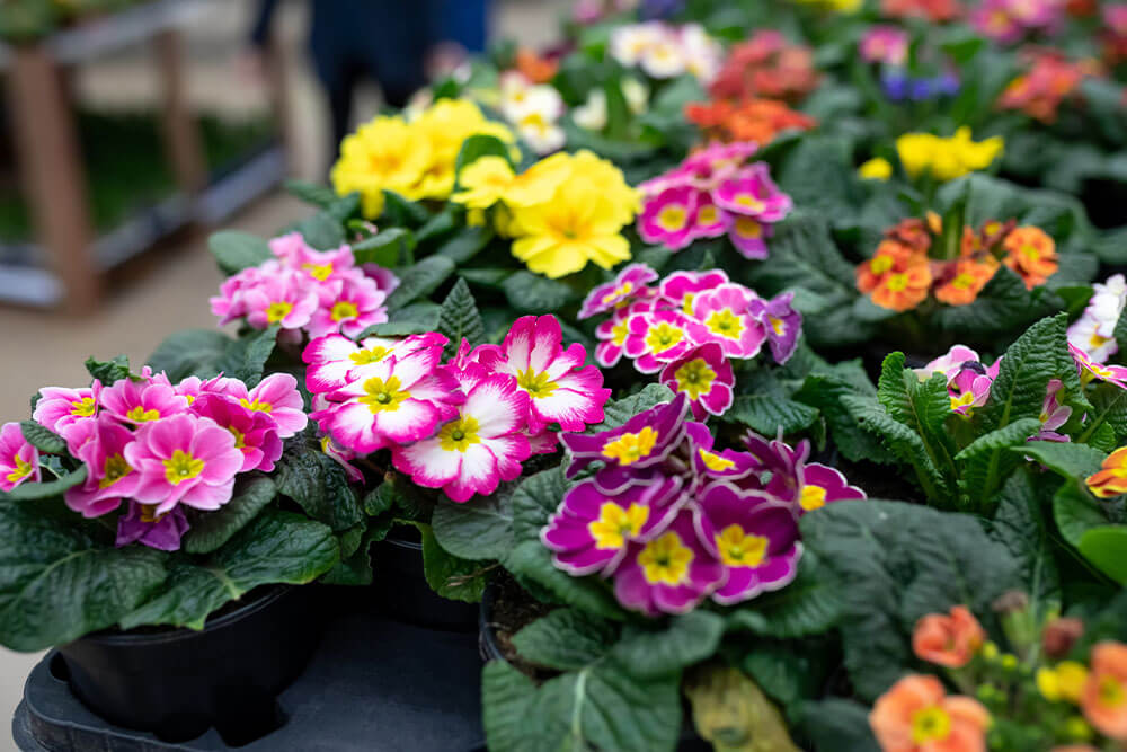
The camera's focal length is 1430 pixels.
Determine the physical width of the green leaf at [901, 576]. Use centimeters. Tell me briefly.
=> In reality, the green leaf at [901, 576] is 5.4 centimeters wide.
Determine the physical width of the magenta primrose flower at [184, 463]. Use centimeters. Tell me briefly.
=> In reality, the magenta primrose flower at [184, 463] is 4.2 centimeters wide.
